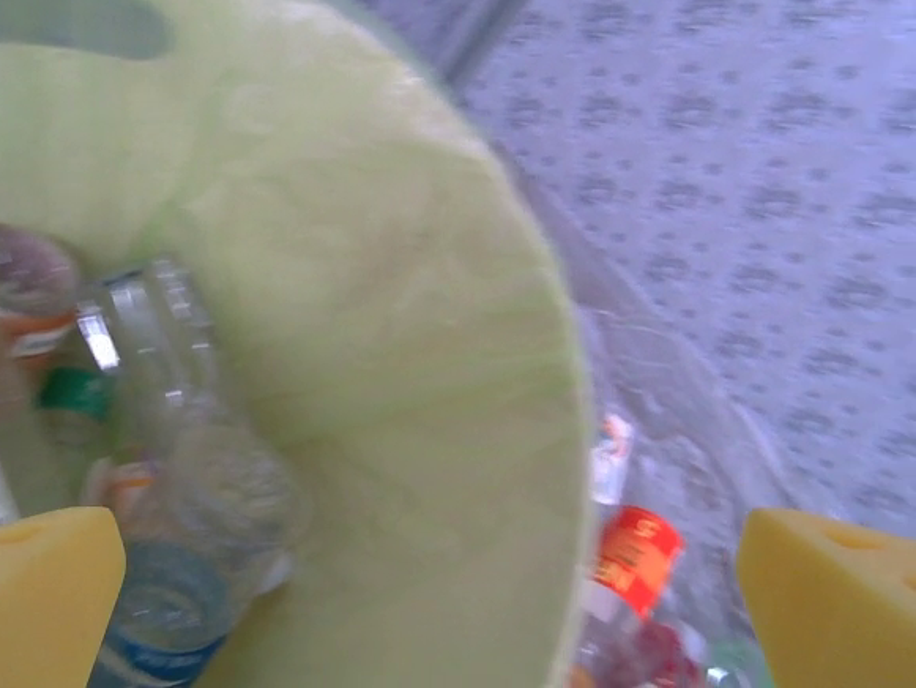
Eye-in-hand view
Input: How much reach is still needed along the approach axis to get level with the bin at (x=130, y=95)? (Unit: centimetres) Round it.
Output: 17 cm.
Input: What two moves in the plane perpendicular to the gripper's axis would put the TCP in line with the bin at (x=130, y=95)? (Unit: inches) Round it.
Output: 4 in left / 2 in up.
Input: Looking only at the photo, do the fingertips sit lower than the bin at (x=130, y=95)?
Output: Yes.
